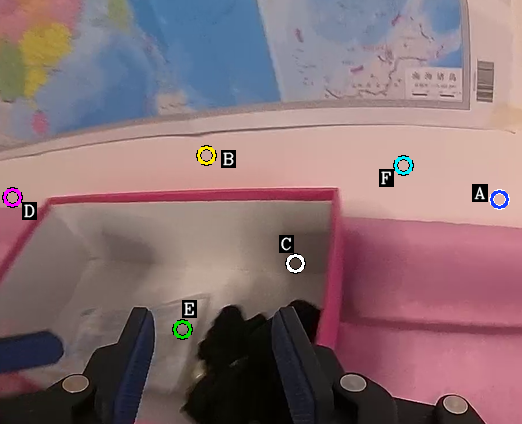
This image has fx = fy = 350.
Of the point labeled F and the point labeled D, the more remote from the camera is the point labeled D.
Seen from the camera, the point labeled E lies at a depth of 27 cm.
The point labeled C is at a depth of 28 cm.
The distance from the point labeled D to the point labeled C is 45 cm.
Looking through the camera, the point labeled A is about 23 cm away.
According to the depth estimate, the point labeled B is 29 cm from the camera.
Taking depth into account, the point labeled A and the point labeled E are 27 cm apart.
